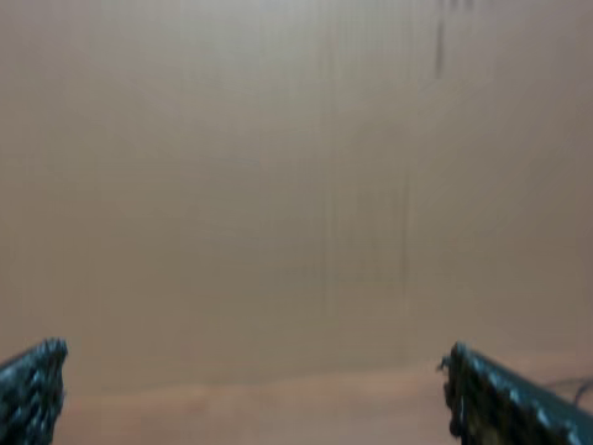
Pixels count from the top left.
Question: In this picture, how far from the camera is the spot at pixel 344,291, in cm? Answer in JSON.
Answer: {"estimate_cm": 72.0}

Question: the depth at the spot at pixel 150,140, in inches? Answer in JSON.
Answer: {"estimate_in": 24.1}

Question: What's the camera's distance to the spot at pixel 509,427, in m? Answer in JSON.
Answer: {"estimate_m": 0.078}

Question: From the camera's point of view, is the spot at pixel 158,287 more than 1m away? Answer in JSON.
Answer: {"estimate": false}

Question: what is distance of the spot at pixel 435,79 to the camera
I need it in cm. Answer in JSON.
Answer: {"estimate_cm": 67.1}

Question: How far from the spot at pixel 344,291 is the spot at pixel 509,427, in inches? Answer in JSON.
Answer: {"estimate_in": 25.5}

